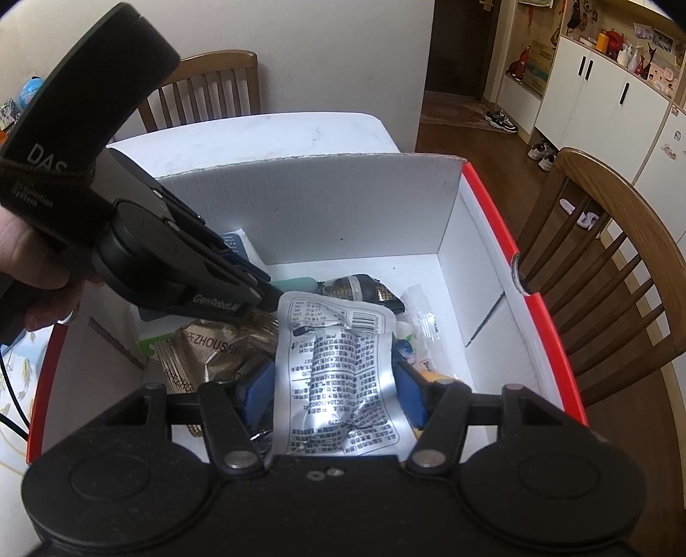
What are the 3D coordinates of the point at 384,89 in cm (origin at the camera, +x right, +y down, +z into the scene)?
(17.8, -75.8, 100.8)

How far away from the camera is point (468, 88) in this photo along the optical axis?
7.496ft

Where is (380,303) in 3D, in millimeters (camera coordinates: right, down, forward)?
(29, 7, 210)

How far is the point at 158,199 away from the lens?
0.469 feet

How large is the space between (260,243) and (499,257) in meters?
0.189

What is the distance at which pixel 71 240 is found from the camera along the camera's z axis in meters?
0.079

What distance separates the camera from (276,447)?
0.122 meters

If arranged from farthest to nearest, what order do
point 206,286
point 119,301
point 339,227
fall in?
point 339,227 → point 119,301 → point 206,286

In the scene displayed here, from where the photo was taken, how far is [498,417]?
7.9 cm

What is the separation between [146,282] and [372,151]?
1.274ft

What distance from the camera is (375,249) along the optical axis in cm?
28.5

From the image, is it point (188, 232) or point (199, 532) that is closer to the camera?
point (199, 532)

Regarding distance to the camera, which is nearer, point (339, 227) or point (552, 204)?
point (339, 227)

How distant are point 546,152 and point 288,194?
2.323 meters

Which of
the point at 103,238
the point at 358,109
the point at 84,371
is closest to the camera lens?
the point at 103,238

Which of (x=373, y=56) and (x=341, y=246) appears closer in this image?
(x=341, y=246)

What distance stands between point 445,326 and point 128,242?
235 mm

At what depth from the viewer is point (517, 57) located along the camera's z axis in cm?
175.0

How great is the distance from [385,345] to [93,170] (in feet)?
0.470

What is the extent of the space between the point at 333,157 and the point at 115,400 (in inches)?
9.21

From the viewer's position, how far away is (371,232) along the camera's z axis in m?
0.268

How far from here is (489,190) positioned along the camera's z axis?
5.250ft

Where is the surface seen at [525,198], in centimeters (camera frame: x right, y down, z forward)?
(110.7, -55.4, 158.1)
